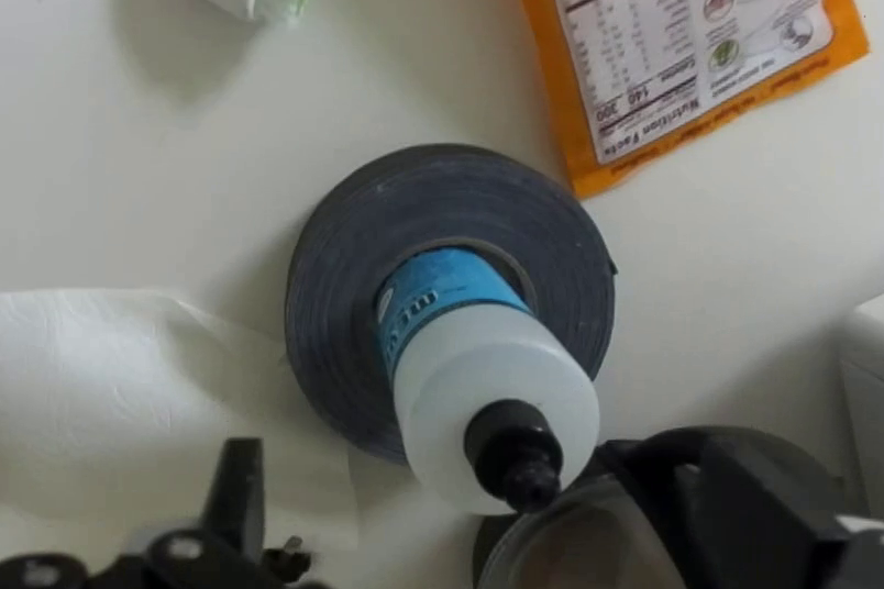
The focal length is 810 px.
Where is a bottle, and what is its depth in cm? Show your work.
Pixel: (495, 392)
Edge pixels: (404, 447), (542, 325)
Span in pixels = √((542 − 404)² + (447 − 325)²) = 184 px
Real span ≈ 5.8 cm
Depth = focal length × real span ÷ span in pixels = 810 × 5.8 ÷ 184 = 25.5 cm
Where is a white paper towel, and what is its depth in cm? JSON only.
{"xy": [25, 414], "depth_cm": 41.9}
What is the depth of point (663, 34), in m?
0.350
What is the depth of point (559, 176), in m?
0.392
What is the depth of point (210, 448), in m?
0.422
